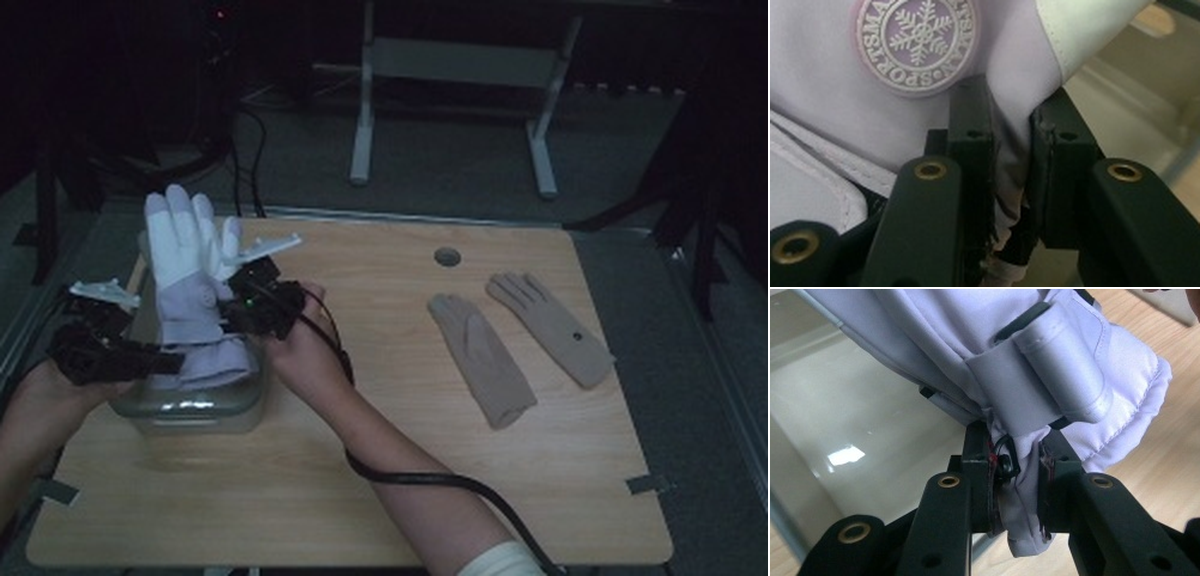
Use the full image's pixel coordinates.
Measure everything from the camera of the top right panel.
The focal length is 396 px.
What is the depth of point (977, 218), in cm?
7.9
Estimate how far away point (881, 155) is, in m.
0.10
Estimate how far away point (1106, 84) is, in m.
0.30
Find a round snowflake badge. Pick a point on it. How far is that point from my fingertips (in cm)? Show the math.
Where the fingertips would meet: pixel (996, 115), depth ≈ 11.2 cm
Round snowflake badge: pixel (917, 28), depth ≈ 9.2 cm
Forward = object depth − fingertip depth = 9.2 − 11.2 = -2.0 cm
Right of the fingertips ≈ -2.0 cm
Down from the fingertips ≈ -2.1 cm
Distance = √(forward² + right² + down²) = √((-2.0)² + (-2.0)² + (-2.1)²) = 3.5 cm
